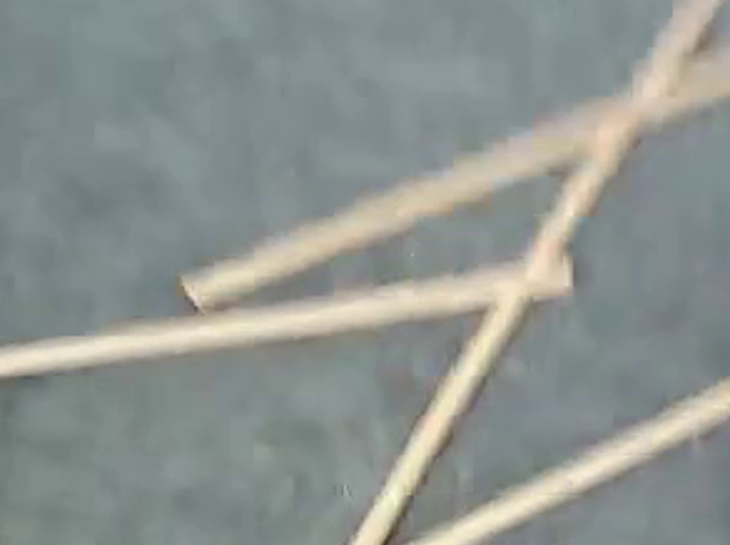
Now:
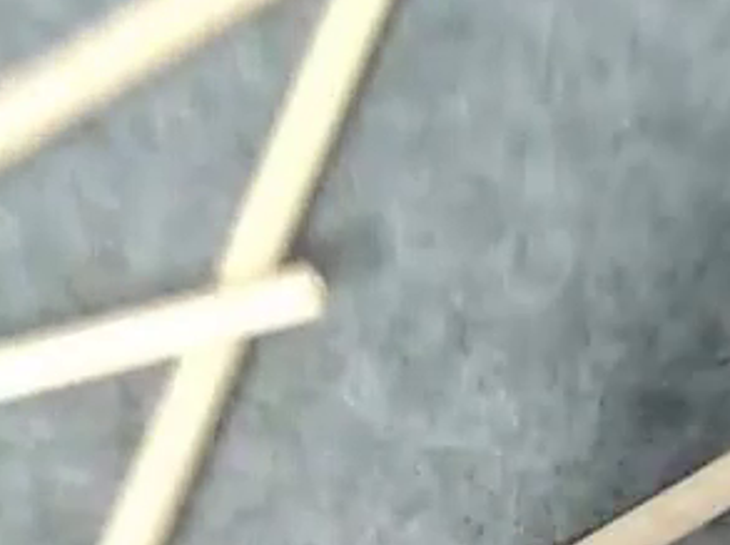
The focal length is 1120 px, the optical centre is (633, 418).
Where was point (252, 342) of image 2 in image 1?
[526, 307]
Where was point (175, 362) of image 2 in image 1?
[487, 312]
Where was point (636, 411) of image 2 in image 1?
[718, 356]
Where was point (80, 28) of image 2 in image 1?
[465, 156]
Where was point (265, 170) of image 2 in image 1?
[545, 226]
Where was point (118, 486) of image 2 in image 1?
[446, 374]
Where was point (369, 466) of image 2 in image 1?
[578, 374]
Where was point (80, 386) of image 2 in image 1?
[436, 321]
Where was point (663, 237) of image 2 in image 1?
out of view
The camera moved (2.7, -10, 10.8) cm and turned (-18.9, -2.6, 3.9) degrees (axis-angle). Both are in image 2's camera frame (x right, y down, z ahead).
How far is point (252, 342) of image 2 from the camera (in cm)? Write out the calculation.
Match in image 1: (526, 307)
Lens distortion: small
Corrected for the turn = (526, 307) rotated by (18.9, 2.6, -3.9) degrees = (549, -86)
Disparity in y = -86 - 342 = -428 px
Pixels from centre = -86 - 418 = -504 px
Depth = (focal length * move down - pixels from centre * move ahead) / disparity = (1120 * (-10) - (-504) * 10.8) / (-428) = (-11200 - (-5443.2)) / (-428) = -5756.8 / (-428) = 13.5 cm
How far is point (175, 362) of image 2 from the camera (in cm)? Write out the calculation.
Match in image 1: (487, 312)
Lens distortion: small
Corrected for the turn = (487, 312) rotated by (18.9, 2.6, -3.9) degrees = (507, -76)
Disparity in y = -76 - 362 = -438 px
Pixels from centre = -76 - 418 = -494 px
Depth = (focal length * move down - pixels from centre * move ahead) / disparity = (1120 * (-10) - (-494) * 10.8) / (-438) = (-11200 - (-5335.2)) / (-438) = -5864.8 / (-438) = 13.4 cm
